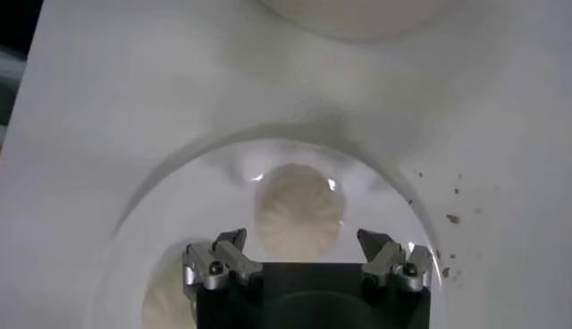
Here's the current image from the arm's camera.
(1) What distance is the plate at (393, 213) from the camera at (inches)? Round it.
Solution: about 11 inches
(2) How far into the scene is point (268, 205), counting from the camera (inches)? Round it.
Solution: about 11 inches
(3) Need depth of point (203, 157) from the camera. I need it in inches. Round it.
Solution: about 10 inches
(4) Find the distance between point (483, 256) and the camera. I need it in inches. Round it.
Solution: about 12 inches
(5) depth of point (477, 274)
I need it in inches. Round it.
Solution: about 12 inches
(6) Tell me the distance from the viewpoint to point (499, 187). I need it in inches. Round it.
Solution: about 13 inches
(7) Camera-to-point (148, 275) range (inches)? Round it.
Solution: about 10 inches
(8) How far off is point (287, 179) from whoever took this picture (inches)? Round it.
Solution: about 11 inches
